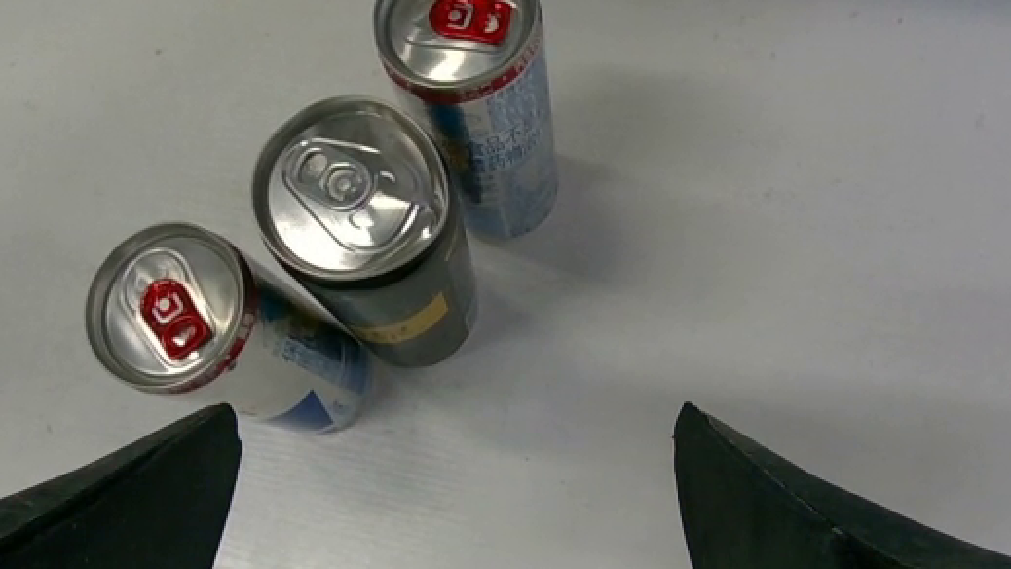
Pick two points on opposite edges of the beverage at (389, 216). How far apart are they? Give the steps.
True size ≈ 5.1 cm
Opposite edges: (312, 294), (441, 165)
Apparent size = √((441 − 312)² + (294 − 165)²) = 182 px
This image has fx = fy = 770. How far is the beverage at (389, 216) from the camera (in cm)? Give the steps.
Distance = focal length × true size ÷ apparent size = 770 × 5.1 ÷ 182 = 21.6 cm
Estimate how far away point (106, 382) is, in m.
0.368
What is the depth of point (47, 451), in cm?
36.5
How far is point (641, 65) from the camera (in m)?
0.364
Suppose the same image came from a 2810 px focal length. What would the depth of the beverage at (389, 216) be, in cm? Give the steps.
Distance = focal length × true size ÷ apparent size = 2810 × 5.1 ÷ 182 = 78.7 cm
